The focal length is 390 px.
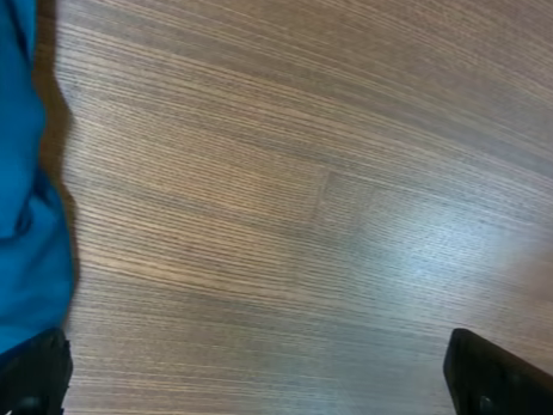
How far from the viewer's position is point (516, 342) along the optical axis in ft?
1.14

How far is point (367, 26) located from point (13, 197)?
235 mm

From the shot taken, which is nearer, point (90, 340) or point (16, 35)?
point (16, 35)

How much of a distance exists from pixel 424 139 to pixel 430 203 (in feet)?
0.16

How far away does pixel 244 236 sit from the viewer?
25.5cm

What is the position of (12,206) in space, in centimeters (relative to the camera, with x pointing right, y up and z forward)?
(-13.1, 0.1, 18.5)

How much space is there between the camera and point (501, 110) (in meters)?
0.30

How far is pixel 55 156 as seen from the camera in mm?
213

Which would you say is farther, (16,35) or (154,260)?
(154,260)

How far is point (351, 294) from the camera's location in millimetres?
288

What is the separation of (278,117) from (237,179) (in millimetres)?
48

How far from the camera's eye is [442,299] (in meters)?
0.32

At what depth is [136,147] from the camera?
8.91 inches

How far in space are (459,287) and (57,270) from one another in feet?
0.96

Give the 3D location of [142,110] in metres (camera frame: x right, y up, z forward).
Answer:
(-0.079, 0.057, 0.225)

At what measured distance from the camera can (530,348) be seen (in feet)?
1.17

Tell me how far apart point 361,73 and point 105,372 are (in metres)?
0.26

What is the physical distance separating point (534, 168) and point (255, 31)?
25.3cm

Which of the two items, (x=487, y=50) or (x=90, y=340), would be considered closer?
(x=90, y=340)

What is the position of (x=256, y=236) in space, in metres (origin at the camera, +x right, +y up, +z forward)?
(-0.014, -0.019, 0.258)

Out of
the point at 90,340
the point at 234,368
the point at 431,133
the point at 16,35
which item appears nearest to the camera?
the point at 16,35

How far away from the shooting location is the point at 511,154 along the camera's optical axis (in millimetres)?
315

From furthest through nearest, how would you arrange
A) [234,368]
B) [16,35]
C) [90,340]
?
[234,368] → [90,340] → [16,35]
